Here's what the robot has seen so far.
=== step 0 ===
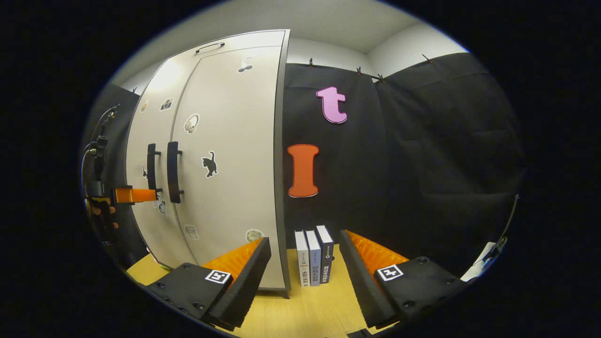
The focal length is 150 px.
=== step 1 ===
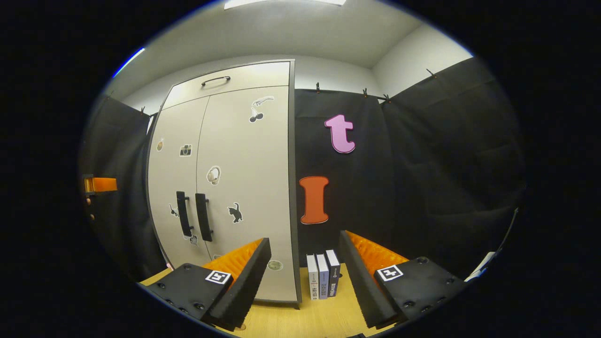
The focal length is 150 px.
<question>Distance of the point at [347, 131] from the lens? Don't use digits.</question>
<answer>Eighty-five centimetres.</answer>
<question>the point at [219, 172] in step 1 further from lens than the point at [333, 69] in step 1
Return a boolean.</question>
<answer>False</answer>
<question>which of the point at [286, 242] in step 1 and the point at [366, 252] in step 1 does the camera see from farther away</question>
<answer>The point at [286, 242] in step 1.</answer>
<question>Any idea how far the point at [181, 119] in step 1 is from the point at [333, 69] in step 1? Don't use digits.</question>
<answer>One hundred fifty centimetres.</answer>
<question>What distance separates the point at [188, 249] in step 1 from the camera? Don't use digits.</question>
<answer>Thirty-three centimetres.</answer>
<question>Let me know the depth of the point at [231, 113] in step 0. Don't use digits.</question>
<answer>Twenty-eight centimetres.</answer>
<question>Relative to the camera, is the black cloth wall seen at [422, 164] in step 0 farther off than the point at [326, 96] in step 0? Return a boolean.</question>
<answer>False</answer>
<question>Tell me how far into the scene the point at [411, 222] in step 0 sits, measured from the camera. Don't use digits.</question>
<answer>Sixty-six centimetres.</answer>
